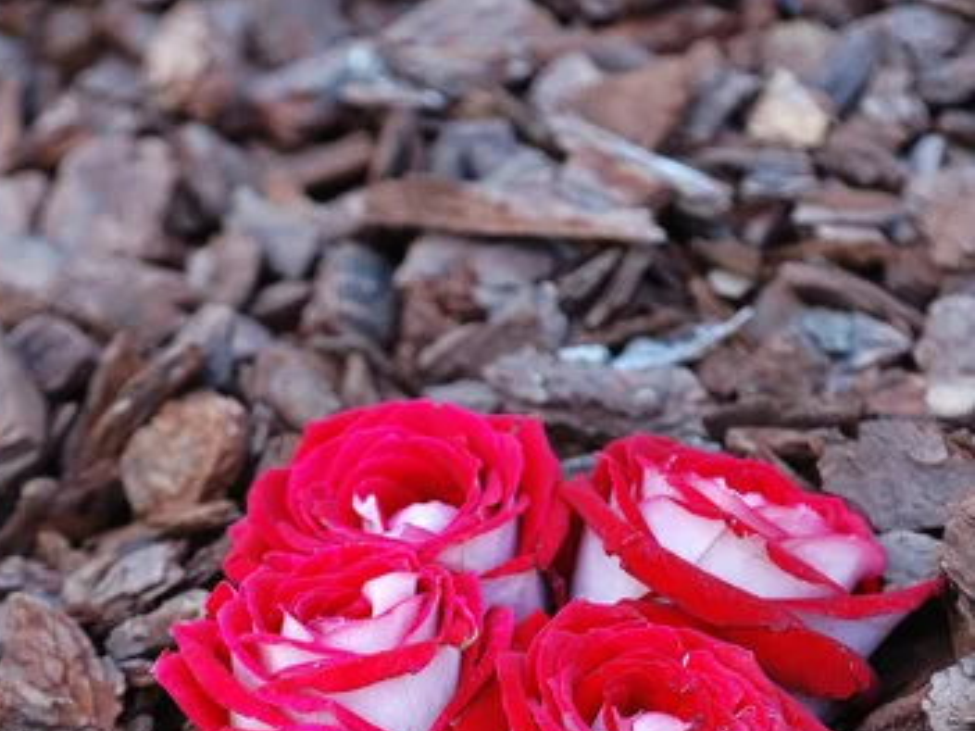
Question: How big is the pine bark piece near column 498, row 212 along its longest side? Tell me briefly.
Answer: The estimated length of the pine bark piece near column 498, row 212 is 0.073 meters.

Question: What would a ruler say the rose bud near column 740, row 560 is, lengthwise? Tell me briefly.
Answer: The estimate for the length of the rose bud near column 740, row 560 is 0.067 meters.

